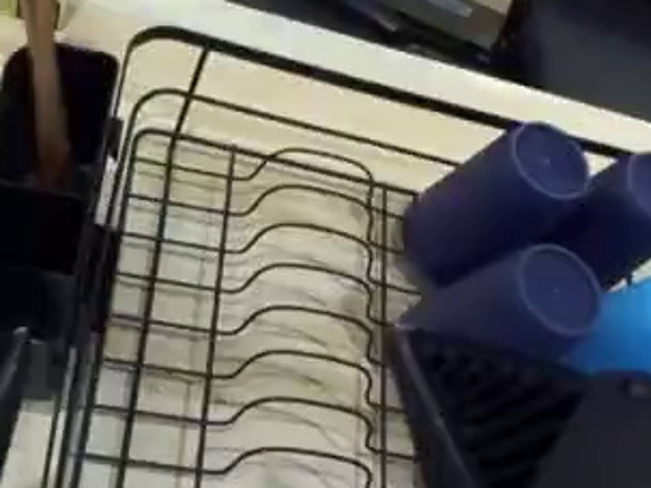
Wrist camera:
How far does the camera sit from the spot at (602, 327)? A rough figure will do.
19 in
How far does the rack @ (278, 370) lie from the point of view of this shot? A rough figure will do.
19 in
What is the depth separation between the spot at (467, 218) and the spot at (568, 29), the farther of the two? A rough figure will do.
37 in
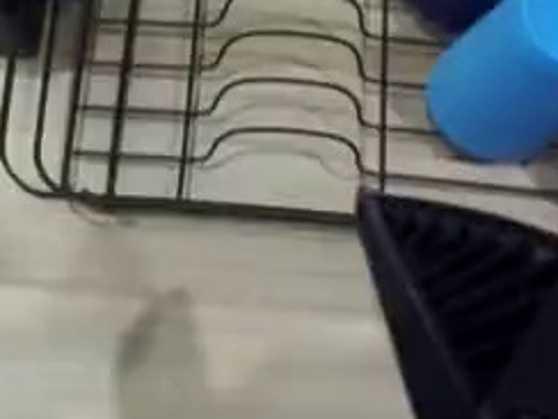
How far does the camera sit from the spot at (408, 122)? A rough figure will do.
19 in
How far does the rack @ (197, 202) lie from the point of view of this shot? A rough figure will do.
18 in
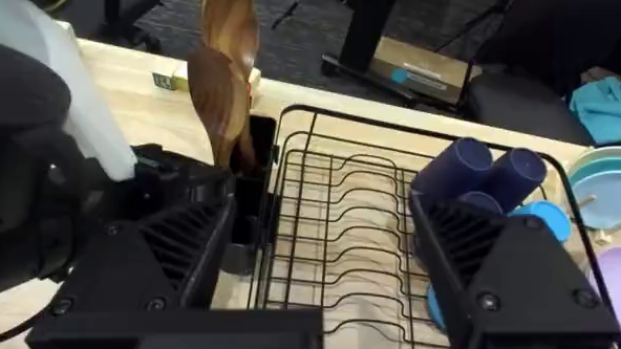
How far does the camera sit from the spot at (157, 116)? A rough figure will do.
22 in
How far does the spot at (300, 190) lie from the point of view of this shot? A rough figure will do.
21 in
